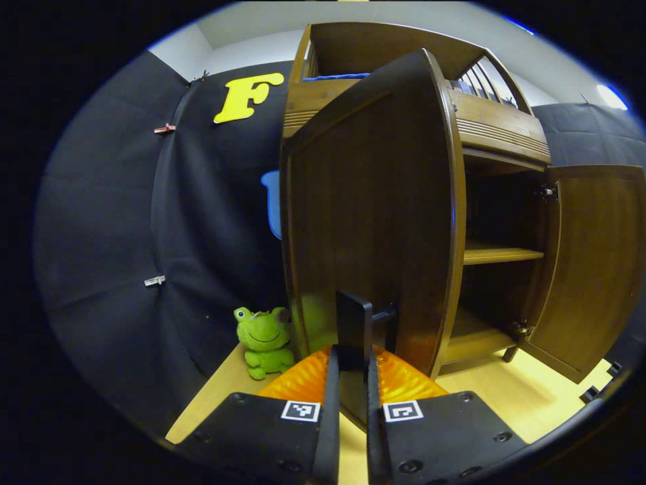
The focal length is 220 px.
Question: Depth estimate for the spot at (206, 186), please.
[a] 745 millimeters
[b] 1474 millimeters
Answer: a

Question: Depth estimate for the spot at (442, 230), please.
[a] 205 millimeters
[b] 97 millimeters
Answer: b

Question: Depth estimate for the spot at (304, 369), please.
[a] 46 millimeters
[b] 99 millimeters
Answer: b

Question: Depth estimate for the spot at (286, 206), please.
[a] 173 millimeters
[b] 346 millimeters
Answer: b

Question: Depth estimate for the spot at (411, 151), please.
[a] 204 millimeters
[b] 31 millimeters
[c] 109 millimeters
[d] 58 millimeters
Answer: c

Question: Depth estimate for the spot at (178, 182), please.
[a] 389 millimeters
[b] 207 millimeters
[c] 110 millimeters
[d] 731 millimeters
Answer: d

